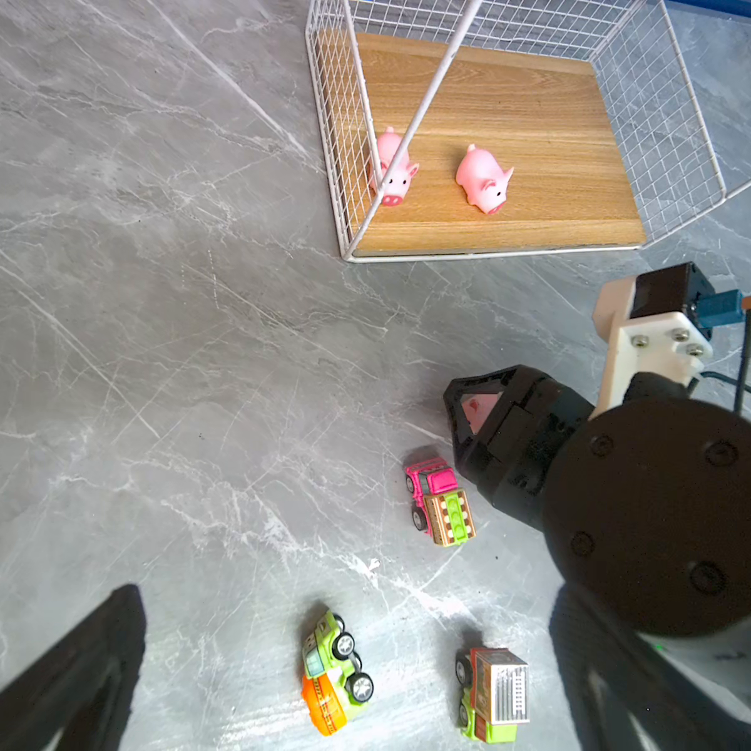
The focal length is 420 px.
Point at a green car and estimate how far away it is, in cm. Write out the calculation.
Location: (339, 686)
Endpoints: (303, 683), (359, 659)
Apparent size = √((359 - 303)² + (683 - 659)²) = 61 px
Physical size ≈ 3.3 cm
Depth = focal length × physical size / apparent size = 420 × 3.3 / 61 = 22.7 cm
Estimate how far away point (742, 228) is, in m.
0.460
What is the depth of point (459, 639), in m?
0.283
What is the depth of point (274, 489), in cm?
27.2
